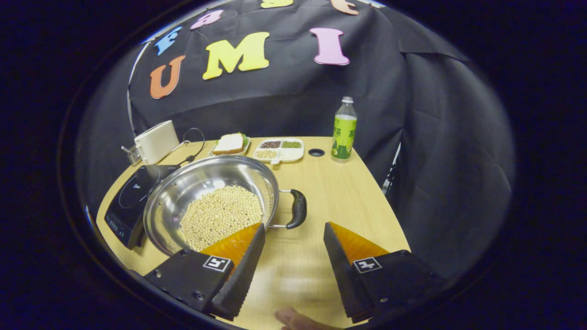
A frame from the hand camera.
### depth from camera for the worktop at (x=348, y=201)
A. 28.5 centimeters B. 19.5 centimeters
A

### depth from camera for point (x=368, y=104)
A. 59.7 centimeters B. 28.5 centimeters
A

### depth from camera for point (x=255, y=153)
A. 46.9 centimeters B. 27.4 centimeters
A

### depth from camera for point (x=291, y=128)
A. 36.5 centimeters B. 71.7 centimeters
B

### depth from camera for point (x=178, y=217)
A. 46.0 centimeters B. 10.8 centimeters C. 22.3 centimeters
C

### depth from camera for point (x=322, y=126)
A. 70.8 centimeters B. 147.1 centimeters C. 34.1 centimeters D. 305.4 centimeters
A

